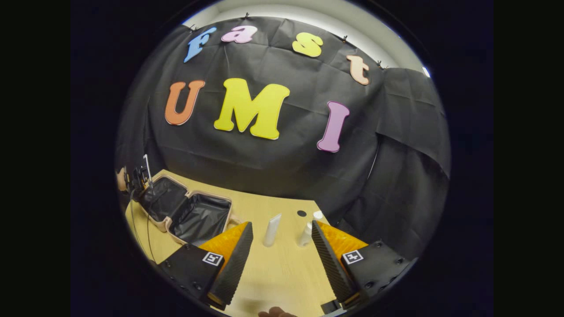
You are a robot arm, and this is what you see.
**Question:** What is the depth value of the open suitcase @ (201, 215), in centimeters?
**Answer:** Roughly 53 cm.

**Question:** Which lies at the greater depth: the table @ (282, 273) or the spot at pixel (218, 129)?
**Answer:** My answer is the spot at pixel (218, 129).

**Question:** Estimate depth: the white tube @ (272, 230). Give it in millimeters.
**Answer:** Somewhere near 462 mm.

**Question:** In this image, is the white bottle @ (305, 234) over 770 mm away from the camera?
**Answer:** No

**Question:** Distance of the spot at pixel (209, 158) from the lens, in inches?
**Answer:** It's 30 in away.

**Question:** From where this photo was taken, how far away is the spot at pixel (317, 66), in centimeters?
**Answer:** The depth is 61 cm.

